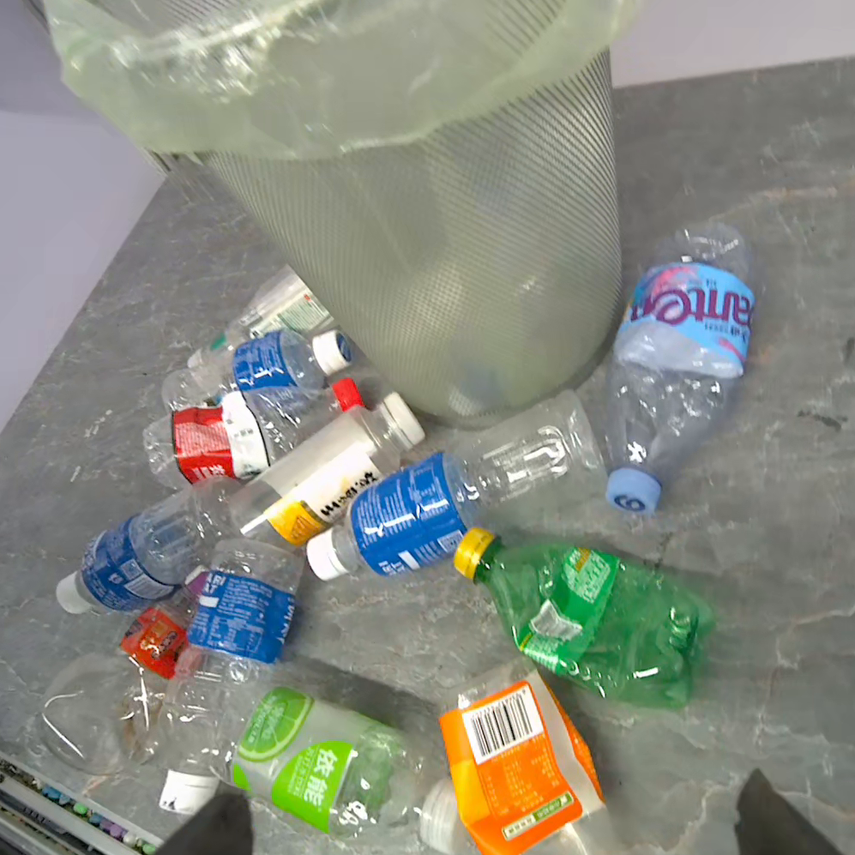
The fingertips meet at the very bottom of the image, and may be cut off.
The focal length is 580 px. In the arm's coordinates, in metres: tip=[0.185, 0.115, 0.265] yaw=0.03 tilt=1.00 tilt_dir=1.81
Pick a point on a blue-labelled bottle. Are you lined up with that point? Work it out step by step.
Blue-labelled bottle: pixel (526, 466)
Going straight down, the gripper lands at: (637, 827)
Error right in the picture ≈ -0.041 m
Error up in the picture ≈ 0.195 m
Picture right, in the arm's axes = (cos(yaw), sin(yaw)) = (cos(0.03), sin(0.03)) = (1.000, 0.030)
Picture up, in the arm's axes = (-sin(yaw), cos(yaw)) = (-0.030, 1.000)
Move = error right · picture right + error up · picture up = -0.041 · (1.000, 0.030) + 0.195 · (-0.030, 1.000) = (-0.047, 0.194) m
New position = tip + move = (0.185, 0.115) + (-0.047, 0.194) = (0.138, 0.309) m
Length of the move = √((-0.047)² + 0.194²) = 0.200 m
Lined up (within 0.02 m)? 0.200 ≥ 0.02, so no
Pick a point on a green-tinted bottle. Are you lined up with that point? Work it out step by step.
Green-tinted bottle: pixel (601, 619)
Going straight down, the gripper lands at: (637, 827)
Error right in the picture ≈ -0.004 m
Error up in the picture ≈ 0.097 m
Picture right, in the arm's axes = (cos(yaw), sin(yaw)) = (cos(0.03), sin(0.03)) = (1.000, 0.030)
Picture up, in the arm's axes = (-sin(yaw), cos(yaw)) = (-0.030, 1.000)
Move = error right · picture right + error up · picture up = -0.004 · (1.000, 0.030) + 0.097 · (-0.030, 1.000) = (-0.007, 0.097) m
New position = tip + move = (0.185, 0.115) + (-0.007, 0.097) = (0.178, 0.212) m
Length of the move = √((-0.007)² + 0.097²) = 0.097 m
Lined up (within 0.02 m)? 0.097 ≥ 0.02, so no
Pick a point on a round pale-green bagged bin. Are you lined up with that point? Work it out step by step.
Round pale-green bagged bin: pixel (401, 130)
Going straight down, the gripper lands at: (637, 827)
Error right in the picture ≈ -0.040 m
Error up in the picture ≈ 0.228 m
Picture right, in the arm's axes = (cos(yaw), sin(yaw)) = (cos(0.03), sin(0.03)) = (1.000, 0.030)
Picture up, in the arm's axes = (-sin(yaw), cos(yaw)) = (-0.030, 1.000)
Move = error right · picture right + error up · picture up = -0.040 · (1.000, 0.030) + 0.228 · (-0.030, 1.000) = (-0.047, 0.227) m
New position = tip + move = (0.185, 0.115) + (-0.047, 0.227) = (0.138, 0.342) m
Length of the move = √((-0.047)² + 0.227²) = 0.232 m
Lined up (within 0.02 m)? 0.232 ≥ 0.02, so no
